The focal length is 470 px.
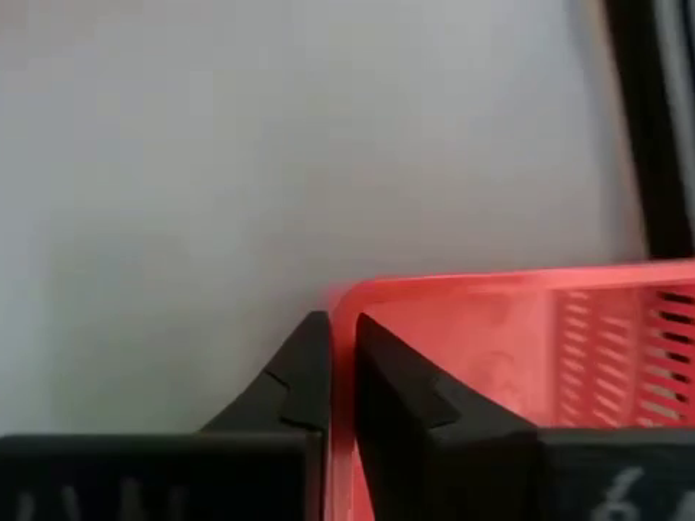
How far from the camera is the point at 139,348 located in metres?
0.141

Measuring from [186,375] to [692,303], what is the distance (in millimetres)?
166

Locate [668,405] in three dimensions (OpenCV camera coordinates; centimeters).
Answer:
(10.6, 4.9, 16.6)

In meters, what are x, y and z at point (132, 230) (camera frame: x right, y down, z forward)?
(-0.066, -0.009, 0.137)

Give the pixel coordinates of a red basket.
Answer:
(537, 348)

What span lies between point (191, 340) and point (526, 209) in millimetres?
123

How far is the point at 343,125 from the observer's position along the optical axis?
150 mm

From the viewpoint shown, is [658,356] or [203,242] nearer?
[203,242]

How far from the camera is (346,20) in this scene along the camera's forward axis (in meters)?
0.147

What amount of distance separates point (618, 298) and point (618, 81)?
0.076 m

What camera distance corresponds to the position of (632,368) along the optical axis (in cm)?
17.0

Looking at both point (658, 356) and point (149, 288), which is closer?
point (149, 288)

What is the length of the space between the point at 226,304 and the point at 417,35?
107 mm

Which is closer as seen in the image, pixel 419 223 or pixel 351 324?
pixel 351 324

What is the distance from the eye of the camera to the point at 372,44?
0.150m

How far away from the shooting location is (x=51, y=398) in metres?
0.136

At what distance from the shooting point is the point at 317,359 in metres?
0.079

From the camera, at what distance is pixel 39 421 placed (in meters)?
0.136
